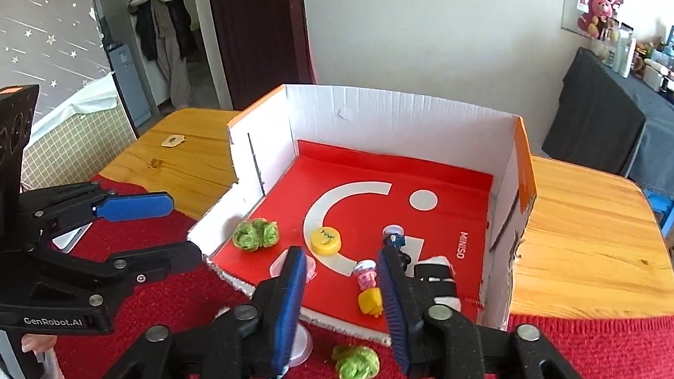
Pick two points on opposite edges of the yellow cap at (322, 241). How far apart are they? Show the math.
True span ≈ 2.9 cm
Opposite edges: (310, 241), (340, 241)
Span in pixels = 340 - 310 = 30 px
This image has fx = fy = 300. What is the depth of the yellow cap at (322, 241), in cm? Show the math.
Depth = focal length × true span / span in pixels = 300 × 2.9 / 30 = 29.0 cm
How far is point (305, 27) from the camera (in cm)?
108.6
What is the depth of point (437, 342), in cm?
6.9
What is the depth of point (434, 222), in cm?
30.6
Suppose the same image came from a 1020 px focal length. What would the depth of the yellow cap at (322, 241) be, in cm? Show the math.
Depth = focal length × true span / span in pixels = 1020 × 2.9 / 30 = 98.6 cm
